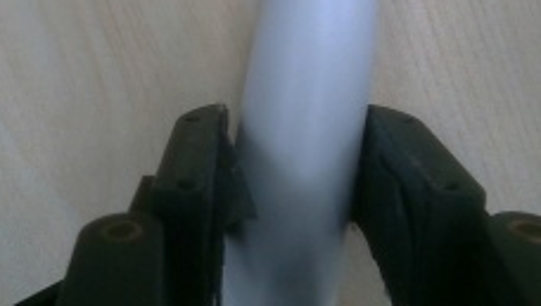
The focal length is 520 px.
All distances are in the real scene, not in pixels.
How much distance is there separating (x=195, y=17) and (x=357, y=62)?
1.76 inches

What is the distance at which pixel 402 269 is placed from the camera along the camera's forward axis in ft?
0.256

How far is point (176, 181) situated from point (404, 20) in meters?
0.069

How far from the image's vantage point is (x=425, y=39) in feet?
0.379

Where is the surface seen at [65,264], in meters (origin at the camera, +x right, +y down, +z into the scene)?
(-0.049, 0.026, 0.122)

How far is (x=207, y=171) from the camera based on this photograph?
7.5cm

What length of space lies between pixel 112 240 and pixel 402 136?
48 mm

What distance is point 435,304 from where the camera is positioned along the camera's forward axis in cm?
7.5

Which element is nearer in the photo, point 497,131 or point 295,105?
point 295,105

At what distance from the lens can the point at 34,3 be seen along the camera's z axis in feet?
0.367

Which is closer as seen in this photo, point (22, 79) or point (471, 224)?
point (471, 224)

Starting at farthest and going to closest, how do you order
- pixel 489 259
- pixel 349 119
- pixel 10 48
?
1. pixel 10 48
2. pixel 349 119
3. pixel 489 259

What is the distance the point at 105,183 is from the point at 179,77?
0.030m

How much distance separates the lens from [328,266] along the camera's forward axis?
0.302 ft

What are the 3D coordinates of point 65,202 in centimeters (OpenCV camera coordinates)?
(-4.8, 1.2, 12.0)

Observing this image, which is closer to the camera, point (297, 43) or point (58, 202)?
point (297, 43)

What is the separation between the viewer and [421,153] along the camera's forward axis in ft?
0.263

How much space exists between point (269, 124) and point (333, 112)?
11mm

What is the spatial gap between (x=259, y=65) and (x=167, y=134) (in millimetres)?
39

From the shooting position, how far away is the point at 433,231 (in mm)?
72

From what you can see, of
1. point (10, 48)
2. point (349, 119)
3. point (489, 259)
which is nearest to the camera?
point (489, 259)

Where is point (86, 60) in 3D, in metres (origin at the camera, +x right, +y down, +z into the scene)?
(-0.042, -0.021, 0.114)

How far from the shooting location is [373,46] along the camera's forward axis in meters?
0.088
